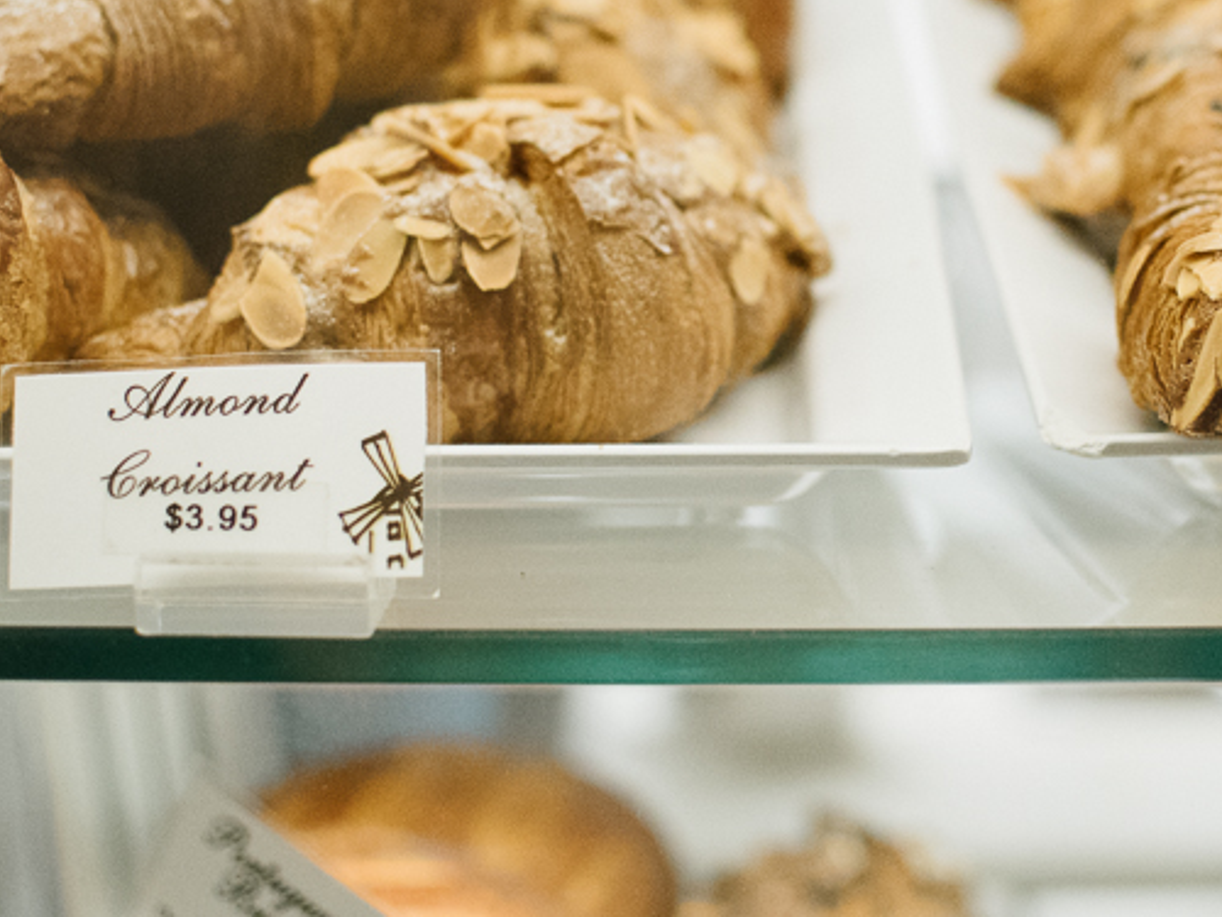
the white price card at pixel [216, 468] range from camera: 14.4 in.
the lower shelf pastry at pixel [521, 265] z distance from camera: 16.6 in.
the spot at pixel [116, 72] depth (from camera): 16.9 in.
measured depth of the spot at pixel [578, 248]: 16.8 in.
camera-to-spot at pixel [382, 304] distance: 16.1 in.
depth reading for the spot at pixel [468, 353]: 16.4 in.
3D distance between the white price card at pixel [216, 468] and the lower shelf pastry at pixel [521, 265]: 3.2 in.
